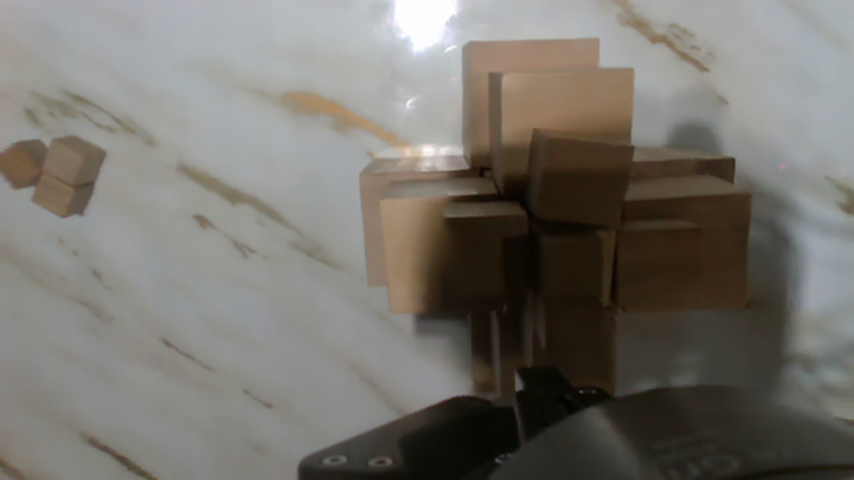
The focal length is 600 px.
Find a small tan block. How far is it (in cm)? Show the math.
Pixel: (75, 158)
Edge pixels: (63, 182), (83, 140)
Size in the image = sqrt((83 - 63)**2 + (182 - 140)**2) = 47 px
Actual size ~ 2.8 cm
Distance = focal length * actual size / size in the image = 600 * 2.8 / 47 = 35.7 cm
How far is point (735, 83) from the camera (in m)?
0.346
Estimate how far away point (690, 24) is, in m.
0.338
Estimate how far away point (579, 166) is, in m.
0.212
